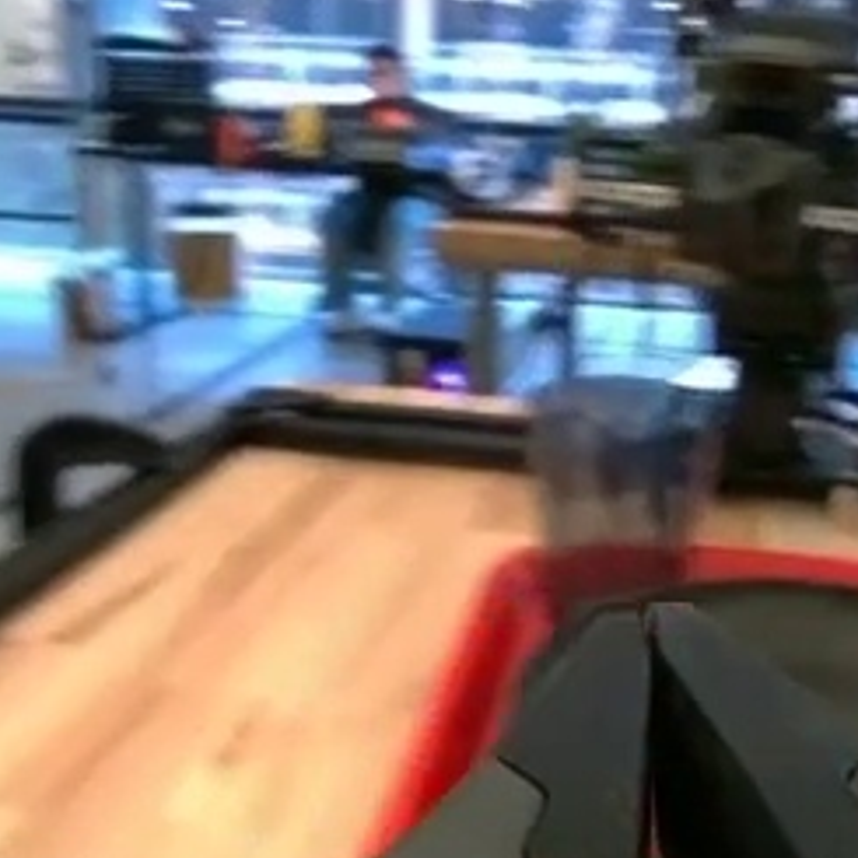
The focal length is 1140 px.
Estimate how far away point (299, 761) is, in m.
0.438
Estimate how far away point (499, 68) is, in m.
4.295
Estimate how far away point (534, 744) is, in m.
0.075
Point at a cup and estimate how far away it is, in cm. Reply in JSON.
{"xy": [621, 446], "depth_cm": 50.5}
